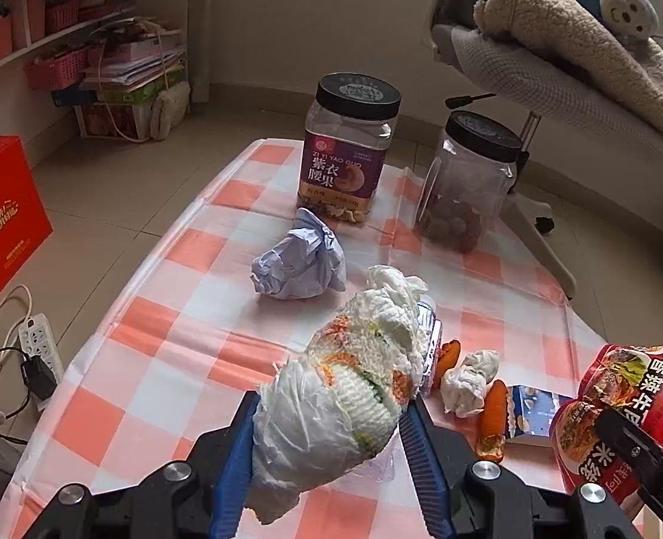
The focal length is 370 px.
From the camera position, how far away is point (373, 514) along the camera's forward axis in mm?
235

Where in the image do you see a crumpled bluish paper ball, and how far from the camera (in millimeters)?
(300, 267), 346 millimeters

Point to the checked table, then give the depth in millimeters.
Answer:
[172, 345], 311 millimeters

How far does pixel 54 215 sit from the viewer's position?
0.794m

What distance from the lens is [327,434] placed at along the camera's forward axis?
0.093 m

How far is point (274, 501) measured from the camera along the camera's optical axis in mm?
101

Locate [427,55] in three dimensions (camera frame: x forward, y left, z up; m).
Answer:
(1.034, -0.307, 0.703)

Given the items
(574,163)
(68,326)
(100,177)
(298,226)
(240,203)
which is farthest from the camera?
(574,163)

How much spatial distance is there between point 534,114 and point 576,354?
54.1 cm

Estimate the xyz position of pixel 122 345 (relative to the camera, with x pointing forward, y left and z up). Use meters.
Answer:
(0.302, 0.196, -0.066)

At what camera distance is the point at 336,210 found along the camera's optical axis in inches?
17.93

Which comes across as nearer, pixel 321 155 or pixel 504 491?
pixel 504 491

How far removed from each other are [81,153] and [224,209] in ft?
3.154

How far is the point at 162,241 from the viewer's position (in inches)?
15.78

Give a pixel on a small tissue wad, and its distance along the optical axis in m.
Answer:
[469, 381], 0.292 m

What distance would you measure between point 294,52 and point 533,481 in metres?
1.306

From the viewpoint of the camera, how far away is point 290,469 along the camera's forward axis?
96 mm

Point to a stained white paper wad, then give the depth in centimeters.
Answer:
(352,386), 9.9 centimeters

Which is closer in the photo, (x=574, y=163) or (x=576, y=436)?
(x=576, y=436)

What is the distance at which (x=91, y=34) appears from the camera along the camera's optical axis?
805 millimetres

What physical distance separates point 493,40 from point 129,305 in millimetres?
576
